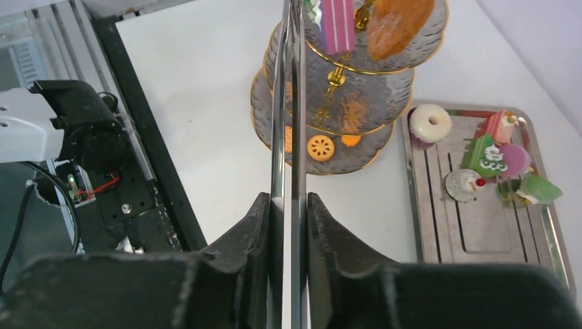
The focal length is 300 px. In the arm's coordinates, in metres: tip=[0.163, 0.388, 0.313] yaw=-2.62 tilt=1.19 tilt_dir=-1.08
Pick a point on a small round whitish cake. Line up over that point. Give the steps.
Small round whitish cake: at (463, 181)
Where the gripper would land: (271, 235)
Offset right in the picture ≈ 0.306 m
Offset up in the picture ≈ 0.086 m
Picture right, in the arm's axes = (cos(yaw), sin(yaw)) = (cos(-2.62), sin(-2.62)) = (-0.867, -0.498)
Picture up, in the arm's axes = (-sin(yaw), cos(yaw)) = (0.498, -0.867)
Move = offset right × picture right + offset up × picture up = 0.306 × (-0.867, -0.498) + 0.086 × (0.498, -0.867) = (-0.222, -0.227) m
New position = tip + move = (0.163, 0.388) + (-0.222, -0.227) = (-0.059, 0.161) m
Length of the move = √((-0.222)² + (-0.227)²) = 0.318 m
Lined up before the move (within 0.02 m)? 0.318 ≥ 0.02, so no
